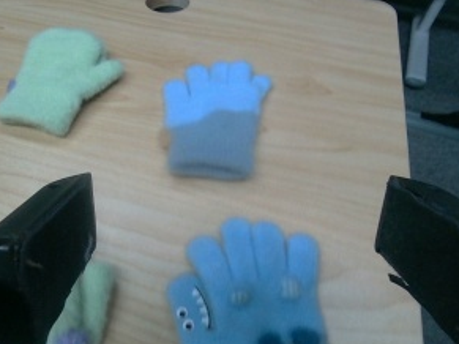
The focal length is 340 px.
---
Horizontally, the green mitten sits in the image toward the left.
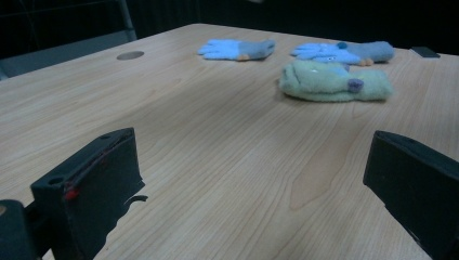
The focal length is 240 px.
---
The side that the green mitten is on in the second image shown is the right.
